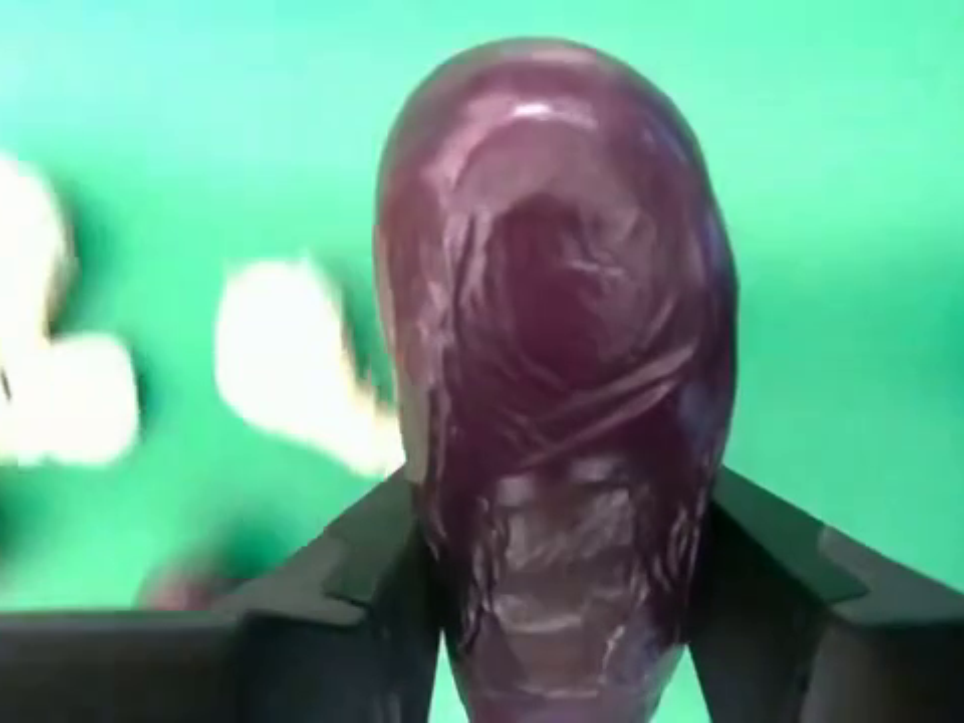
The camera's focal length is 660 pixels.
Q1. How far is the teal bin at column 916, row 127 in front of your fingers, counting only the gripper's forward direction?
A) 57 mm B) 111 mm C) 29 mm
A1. B

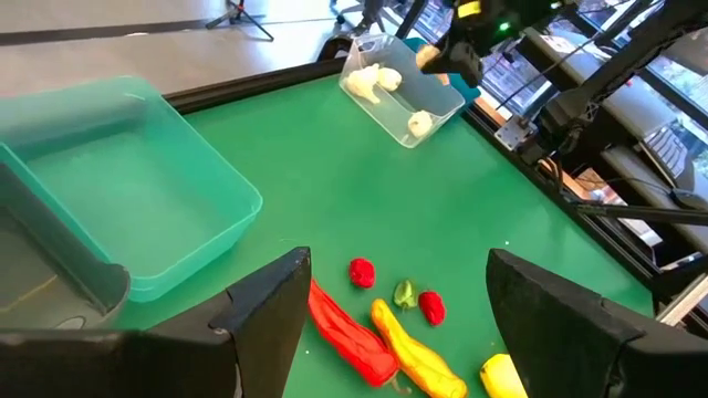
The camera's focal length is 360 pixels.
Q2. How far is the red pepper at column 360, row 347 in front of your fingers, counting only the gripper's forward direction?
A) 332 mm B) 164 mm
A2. B

